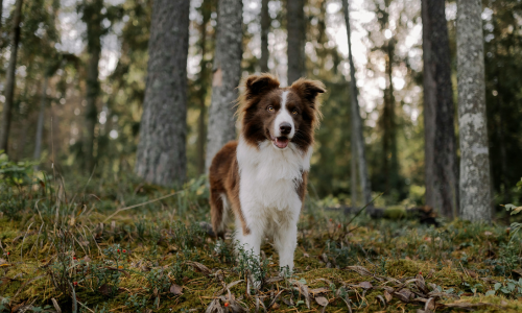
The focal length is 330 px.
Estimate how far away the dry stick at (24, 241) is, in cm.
304.0
